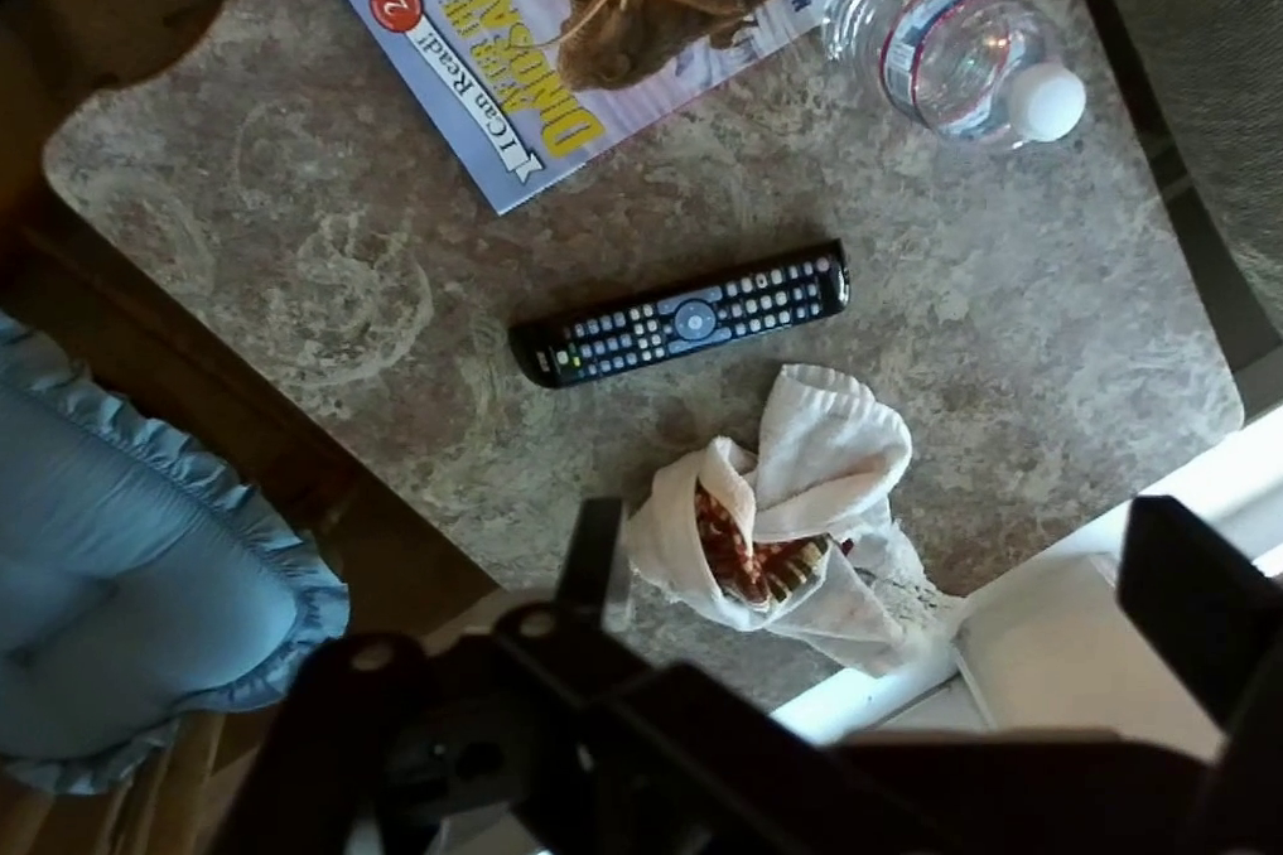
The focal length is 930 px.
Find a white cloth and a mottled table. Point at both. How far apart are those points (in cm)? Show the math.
White cloth: at (834, 453), depth ~ 64.0 cm
Mottled table: at (1006, 312), depth ~ 63.7 cm
Gap in the image plane ~ 15.3 cm
Depth gap = 64.0 - 63.7 = 0.3 cm
Straight-line distance = sqrt(gap in the image plane**2 + depth gap**2) = sqrt(15.3**2 + 0.3**2) = 15.3 cm
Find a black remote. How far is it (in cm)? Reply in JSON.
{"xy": [684, 318], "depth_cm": 55.5}
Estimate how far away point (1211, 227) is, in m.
0.641
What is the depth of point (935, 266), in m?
0.610
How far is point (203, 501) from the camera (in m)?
0.717
